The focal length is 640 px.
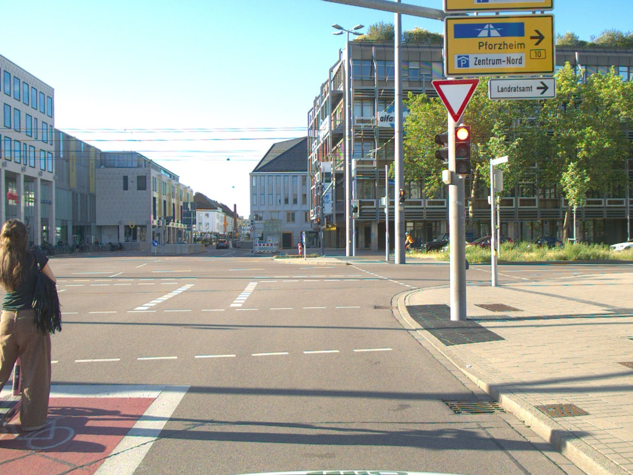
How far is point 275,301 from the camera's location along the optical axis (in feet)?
47.1

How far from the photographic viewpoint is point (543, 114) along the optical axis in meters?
60.1

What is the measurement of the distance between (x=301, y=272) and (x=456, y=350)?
16448 millimetres

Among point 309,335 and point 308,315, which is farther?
point 308,315

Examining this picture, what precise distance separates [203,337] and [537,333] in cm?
489

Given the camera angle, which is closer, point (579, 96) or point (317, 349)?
point (317, 349)

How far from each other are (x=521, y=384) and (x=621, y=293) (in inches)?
393

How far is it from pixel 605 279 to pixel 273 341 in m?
14.7

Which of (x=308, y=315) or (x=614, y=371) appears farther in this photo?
(x=308, y=315)

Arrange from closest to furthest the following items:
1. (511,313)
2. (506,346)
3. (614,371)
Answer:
(614,371), (506,346), (511,313)

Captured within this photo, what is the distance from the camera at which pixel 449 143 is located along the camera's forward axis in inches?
2269

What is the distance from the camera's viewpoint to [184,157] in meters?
36.6

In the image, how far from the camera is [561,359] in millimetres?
7515

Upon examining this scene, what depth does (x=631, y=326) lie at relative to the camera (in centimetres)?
968

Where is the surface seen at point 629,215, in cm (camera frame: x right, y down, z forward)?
(3403, -230, 6910)

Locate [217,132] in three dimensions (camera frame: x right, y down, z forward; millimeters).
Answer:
(-5243, -5327, 34001)

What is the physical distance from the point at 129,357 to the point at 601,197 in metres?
69.3

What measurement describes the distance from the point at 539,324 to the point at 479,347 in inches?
87.7

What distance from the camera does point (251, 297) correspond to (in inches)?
599

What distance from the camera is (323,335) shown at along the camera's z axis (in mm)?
9593

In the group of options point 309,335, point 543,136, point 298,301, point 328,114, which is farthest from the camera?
point 328,114

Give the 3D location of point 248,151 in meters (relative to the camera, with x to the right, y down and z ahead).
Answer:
(-3.64, -4.38, 34.14)

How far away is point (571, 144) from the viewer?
184 ft
